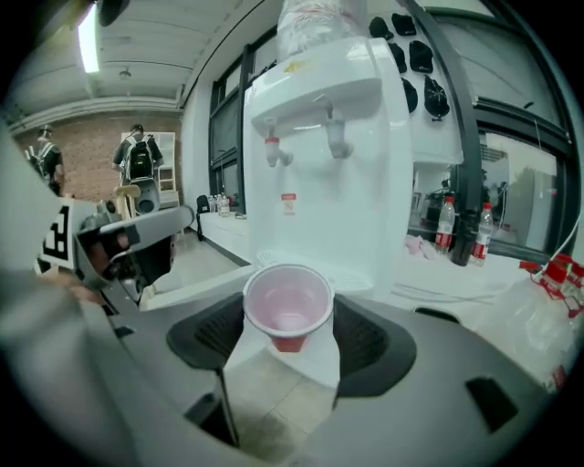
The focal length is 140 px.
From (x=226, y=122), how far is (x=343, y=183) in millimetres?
1940

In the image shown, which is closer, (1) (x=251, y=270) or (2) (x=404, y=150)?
(2) (x=404, y=150)

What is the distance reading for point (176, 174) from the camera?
2.208m

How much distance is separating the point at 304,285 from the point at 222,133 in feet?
6.882

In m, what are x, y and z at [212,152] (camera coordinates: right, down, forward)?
(-1.195, -1.141, 1.723)

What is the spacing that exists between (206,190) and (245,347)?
2.126 m

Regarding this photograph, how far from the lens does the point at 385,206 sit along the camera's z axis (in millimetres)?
160

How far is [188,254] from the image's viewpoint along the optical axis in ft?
4.372

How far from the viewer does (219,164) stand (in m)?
1.616

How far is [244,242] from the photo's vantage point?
0.986m

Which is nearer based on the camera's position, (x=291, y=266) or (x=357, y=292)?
(x=291, y=266)

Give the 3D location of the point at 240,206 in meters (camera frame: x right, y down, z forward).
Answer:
(-0.540, -0.237, 1.365)

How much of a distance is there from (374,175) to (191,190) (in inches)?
95.44

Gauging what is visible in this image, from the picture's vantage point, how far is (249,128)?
24.3 centimetres

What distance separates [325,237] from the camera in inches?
9.23

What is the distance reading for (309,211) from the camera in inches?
9.54

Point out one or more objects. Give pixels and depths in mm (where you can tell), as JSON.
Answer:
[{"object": "white water dispenser", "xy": [320, 137]}, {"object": "cup", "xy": [286, 306], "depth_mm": 104}]

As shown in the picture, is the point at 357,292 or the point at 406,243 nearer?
the point at 357,292
